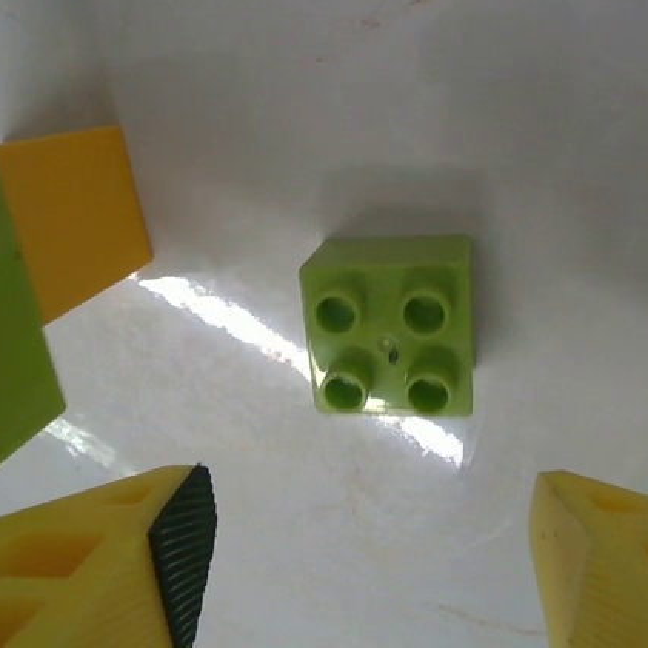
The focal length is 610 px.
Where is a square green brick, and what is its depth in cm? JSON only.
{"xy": [390, 325], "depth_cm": 11.2}
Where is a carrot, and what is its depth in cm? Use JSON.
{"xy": [73, 217], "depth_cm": 11.6}
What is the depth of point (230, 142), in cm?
12.8
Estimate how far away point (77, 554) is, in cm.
7.2
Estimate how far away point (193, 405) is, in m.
0.153
